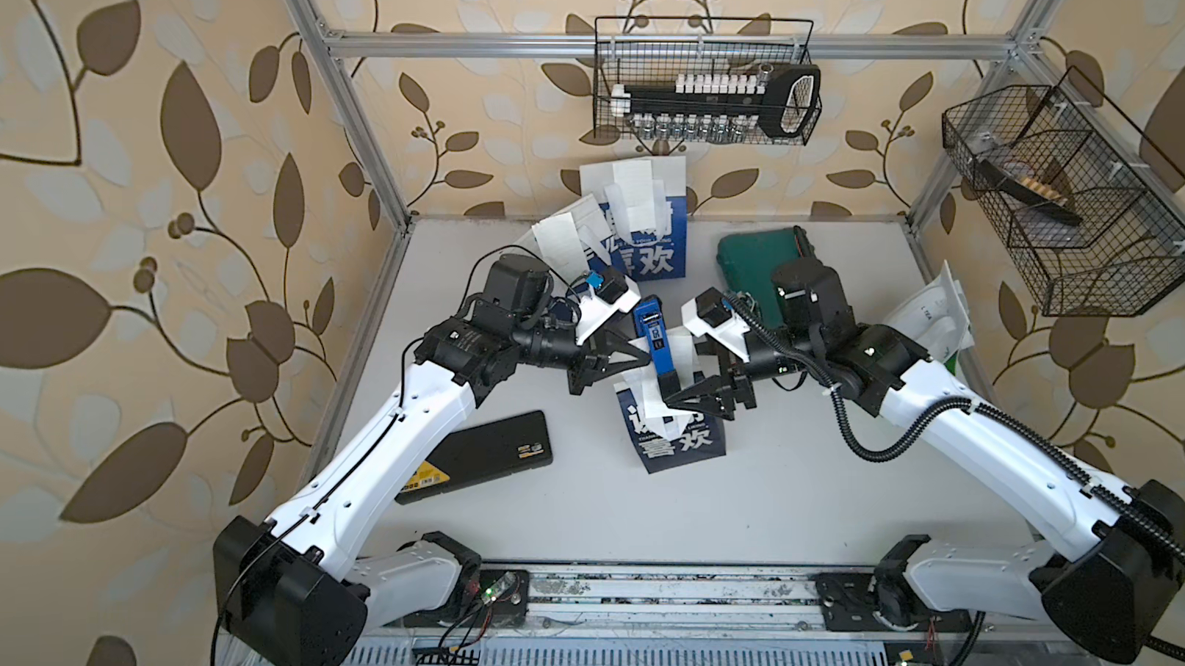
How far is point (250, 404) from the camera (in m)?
0.789
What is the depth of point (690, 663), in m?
0.712
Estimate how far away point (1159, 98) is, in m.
0.700
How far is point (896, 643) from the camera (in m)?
0.722
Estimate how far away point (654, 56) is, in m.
0.939
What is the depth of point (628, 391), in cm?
73.1
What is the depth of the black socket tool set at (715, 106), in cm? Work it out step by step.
Actual size ≈ 10.8 cm
Edges: (715, 73), (715, 139)
Size in pixels = 139 − 73 = 66 px
Focal length ≈ 540 px
Depth = focal length × actual size ÷ size in pixels = 540 × 10.8 ÷ 66 = 88.4 cm
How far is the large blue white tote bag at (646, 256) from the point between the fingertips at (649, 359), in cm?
40.9
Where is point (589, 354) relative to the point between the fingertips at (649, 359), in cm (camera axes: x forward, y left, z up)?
-7.8, 7.1, 1.8
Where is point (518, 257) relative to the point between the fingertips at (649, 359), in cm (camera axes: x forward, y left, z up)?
-8.3, 14.9, 12.6
